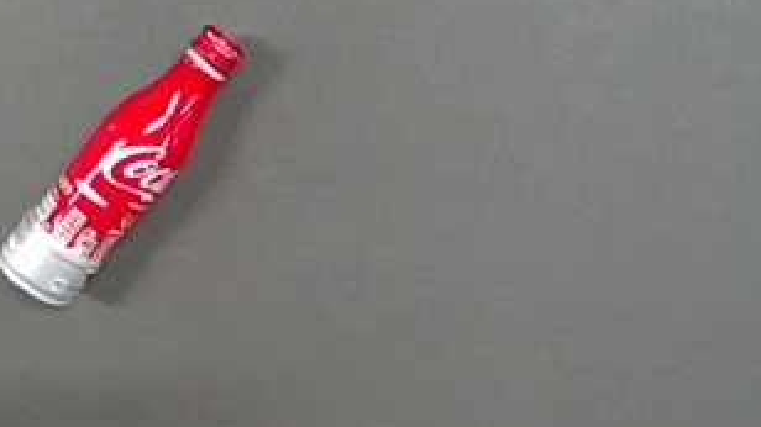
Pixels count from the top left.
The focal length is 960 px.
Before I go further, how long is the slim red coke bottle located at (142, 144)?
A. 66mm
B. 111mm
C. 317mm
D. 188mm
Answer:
D
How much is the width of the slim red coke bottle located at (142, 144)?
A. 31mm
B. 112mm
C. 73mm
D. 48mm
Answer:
D
